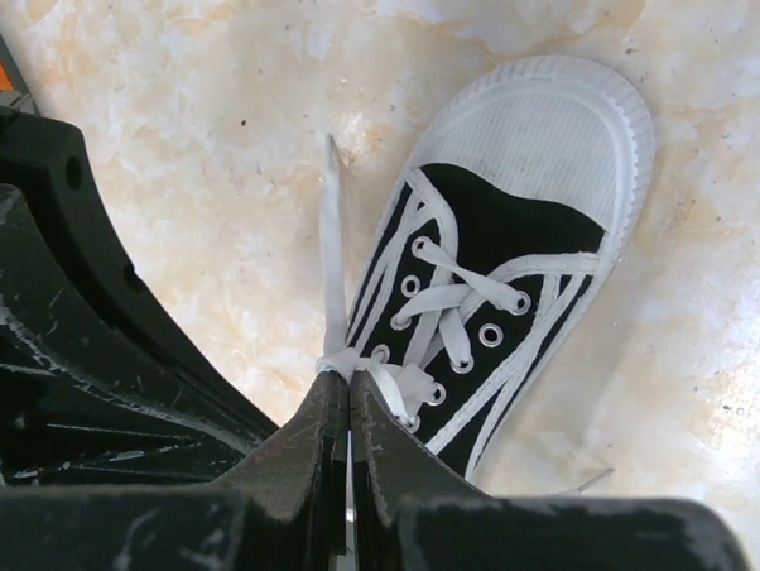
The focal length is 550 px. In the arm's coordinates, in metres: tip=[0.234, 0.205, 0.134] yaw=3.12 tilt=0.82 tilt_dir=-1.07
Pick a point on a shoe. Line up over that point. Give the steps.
Shoe: pixel (520, 190)
Where the gripper would land: (428, 336)
Error right in the picture ≈ 0.027 m
Error up in the picture ≈ 0.053 m
Picture right, in the arm's axes = (cos(yaw), sin(yaw)) = (cos(3.12), sin(3.12)) = (-1.000, 0.022)
Picture up, in the arm's axes = (-sin(yaw), cos(yaw)) = (-0.022, -1.000)
Move = error right × picture right + error up × picture up = 0.027 × (-1.000, 0.022) + 0.053 × (-0.022, -1.000) = (-0.028, -0.052) m
New position = tip + move = (0.234, 0.205) + (-0.028, -0.052) = (0.206, 0.153) m
Distance to move = √((-0.028)² + (-0.052)²) = 0.059 m
Lined up to begin with (within 0.02 m)? 0.059 ≥ 0.02, so no
